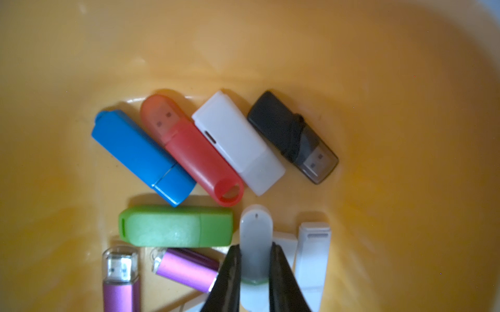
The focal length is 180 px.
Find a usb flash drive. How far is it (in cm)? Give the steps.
Pixel: (280, 125)
Edges: (257, 100), (330, 173)
Size in the image = √((330 - 257)² + (173 - 100)²) = 103 px
Actual size ≈ 5.2 cm
Distance = focal length × actual size / size in the image = 180 × 5.2 / 103 = 9.1 cm
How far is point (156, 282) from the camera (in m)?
0.10
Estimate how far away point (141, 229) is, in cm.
8.7
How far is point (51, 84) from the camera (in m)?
0.07
